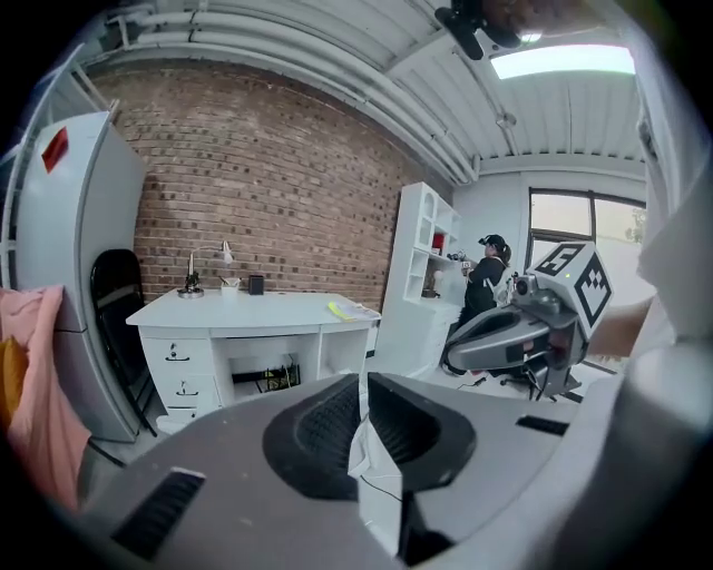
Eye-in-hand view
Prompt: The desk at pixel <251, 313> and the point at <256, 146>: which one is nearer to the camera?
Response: The desk at pixel <251, 313>.

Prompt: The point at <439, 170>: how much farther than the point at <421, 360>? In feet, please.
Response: 2.1 feet.

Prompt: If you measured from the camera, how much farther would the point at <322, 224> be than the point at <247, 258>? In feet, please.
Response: 0.8 feet.

